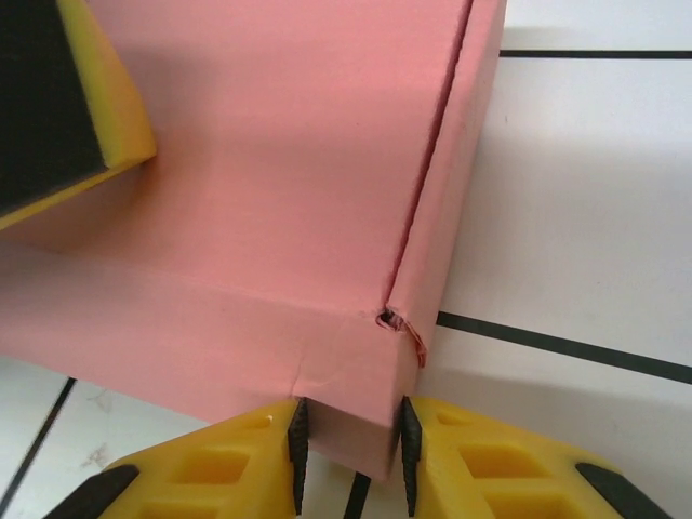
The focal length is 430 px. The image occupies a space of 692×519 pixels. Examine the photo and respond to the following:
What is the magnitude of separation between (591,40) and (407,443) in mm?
143

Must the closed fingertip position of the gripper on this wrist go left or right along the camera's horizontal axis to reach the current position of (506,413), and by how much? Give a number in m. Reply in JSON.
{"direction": "right", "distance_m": 0.036}

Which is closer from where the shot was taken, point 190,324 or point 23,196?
point 23,196

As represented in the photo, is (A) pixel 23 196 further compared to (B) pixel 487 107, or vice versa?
(B) pixel 487 107

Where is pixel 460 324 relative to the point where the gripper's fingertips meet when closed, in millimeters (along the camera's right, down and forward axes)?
(28, -18, 20)

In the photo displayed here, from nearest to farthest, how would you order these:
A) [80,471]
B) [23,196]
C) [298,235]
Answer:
[23,196] < [298,235] < [80,471]

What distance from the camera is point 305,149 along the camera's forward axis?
10.2 centimetres

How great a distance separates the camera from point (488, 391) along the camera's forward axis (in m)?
0.104

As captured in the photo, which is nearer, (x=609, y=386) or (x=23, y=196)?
(x=23, y=196)

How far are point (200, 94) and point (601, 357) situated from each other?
0.404 ft

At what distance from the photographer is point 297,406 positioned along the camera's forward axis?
0.085m

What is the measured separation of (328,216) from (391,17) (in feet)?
0.189

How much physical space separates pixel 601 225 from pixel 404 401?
7.3cm

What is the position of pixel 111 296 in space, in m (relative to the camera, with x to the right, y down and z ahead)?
(-0.058, 0.008, 0.106)

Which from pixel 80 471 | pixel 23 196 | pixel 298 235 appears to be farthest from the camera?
pixel 80 471

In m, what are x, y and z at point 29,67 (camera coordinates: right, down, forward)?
(-0.051, -0.032, 0.068)

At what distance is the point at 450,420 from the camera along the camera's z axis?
0.079 metres

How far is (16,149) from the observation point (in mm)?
65

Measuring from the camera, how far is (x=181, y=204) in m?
0.104

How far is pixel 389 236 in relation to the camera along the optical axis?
90 millimetres

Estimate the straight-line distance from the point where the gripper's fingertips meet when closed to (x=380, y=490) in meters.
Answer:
0.022

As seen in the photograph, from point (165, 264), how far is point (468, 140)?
8.1 cm

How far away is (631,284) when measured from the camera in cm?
10.6

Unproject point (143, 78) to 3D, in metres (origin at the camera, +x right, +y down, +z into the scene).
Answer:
(-0.058, -0.054, 0.122)

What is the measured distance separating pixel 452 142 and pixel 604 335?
6.0 centimetres

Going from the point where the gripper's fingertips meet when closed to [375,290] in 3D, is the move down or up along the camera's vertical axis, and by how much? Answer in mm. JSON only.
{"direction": "up", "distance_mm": 29}

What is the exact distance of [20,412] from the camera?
0.136 m
